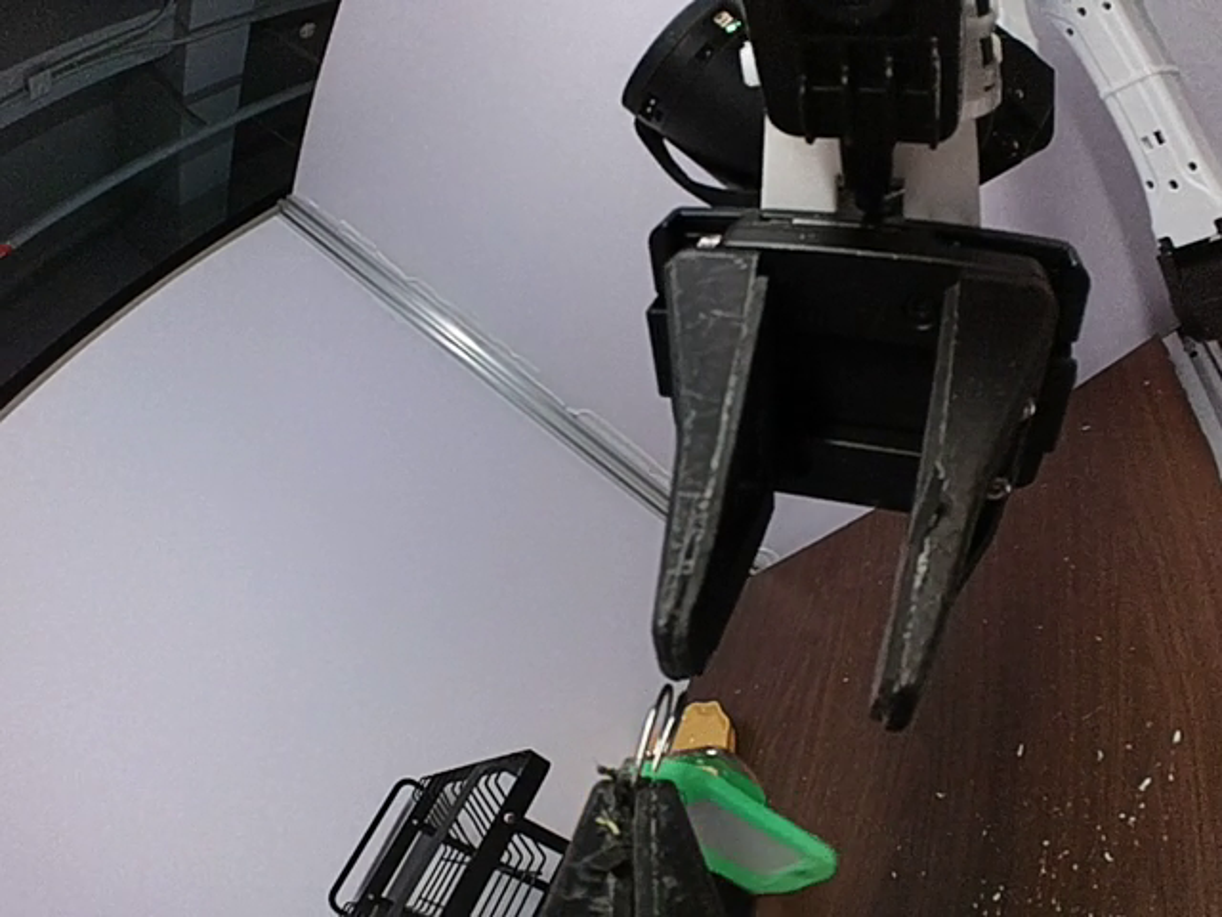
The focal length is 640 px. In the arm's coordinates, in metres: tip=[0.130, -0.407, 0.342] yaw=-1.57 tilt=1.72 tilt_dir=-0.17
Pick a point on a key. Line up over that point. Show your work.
Key: at (755, 847)
Going straight down, the gripper lands at: (752, 873)
Offset right in the image ≈ 0.002 m
Offset up in the image ≈ 0.005 m
Image right, in the arm's axes = (cos(yaw), sin(yaw)) = (cos(-1.57), sin(-1.57)) = (0.001, -1.000)
Image up, in the arm's axes = (-sin(yaw), cos(yaw)) = (1.000, 0.001)
Move = offset right · image right + offset up · image up = 0.002 · (0.001, -1.000) + 0.005 · (1.000, 0.001) = (0.005, -0.002) m
Goal = tip + move = (0.130, -0.407) + (0.005, -0.002) = (0.135, -0.409) m
Length of the move = √(0.005² + (-0.002)²) = 0.005 m
Already lined up (within 0.02 m)? 0.005 < 0.02, so yes
